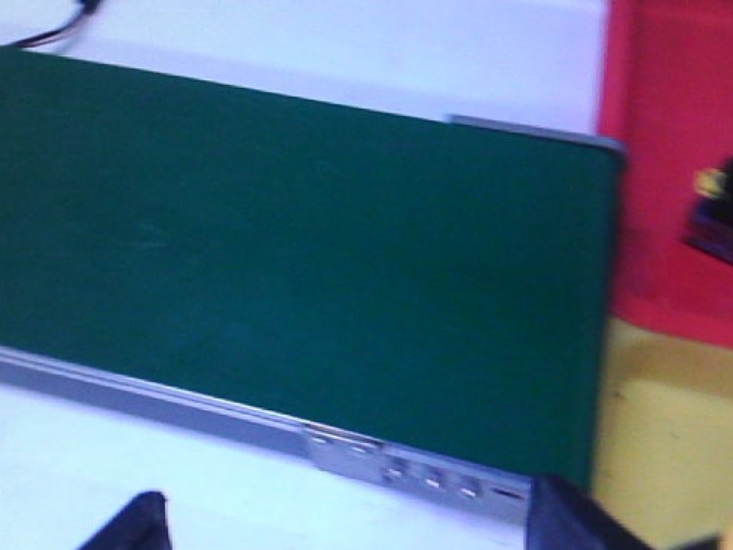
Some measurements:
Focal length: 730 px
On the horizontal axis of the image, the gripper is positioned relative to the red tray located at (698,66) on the left.
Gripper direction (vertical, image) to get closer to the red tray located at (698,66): up.
